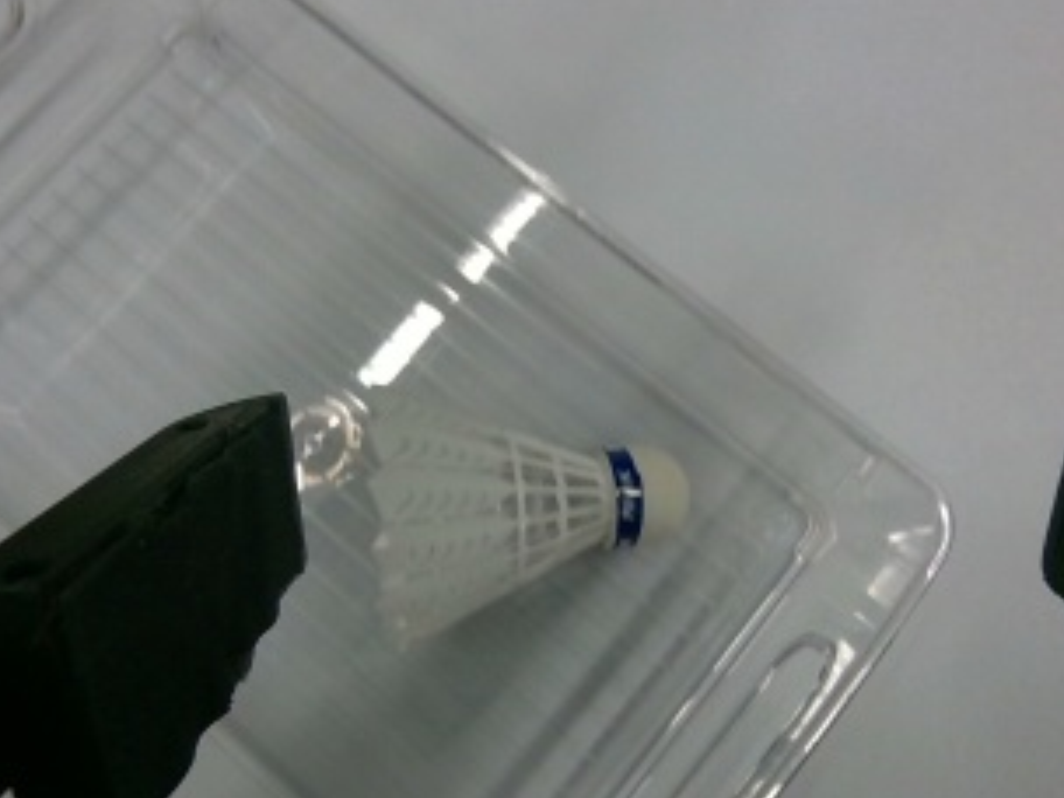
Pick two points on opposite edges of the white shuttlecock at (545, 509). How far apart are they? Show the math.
Physical size ~ 7.2 cm
Edge pixels: (383, 524), (686, 497)
Size in the image = sqrt((686 - 383)**2 + (524 - 497)**2) = 304 px
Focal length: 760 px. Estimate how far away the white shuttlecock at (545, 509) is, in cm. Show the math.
Depth = focal length * physical size / size in the image = 760 * 7.2 / 304 = 18.0 cm
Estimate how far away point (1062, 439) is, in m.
0.216
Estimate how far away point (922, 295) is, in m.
0.223
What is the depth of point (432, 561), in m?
0.165
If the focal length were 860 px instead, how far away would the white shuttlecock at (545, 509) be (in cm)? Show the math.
Depth = focal length * physical size / size in the image = 860 * 7.2 / 304 = 20.4 cm
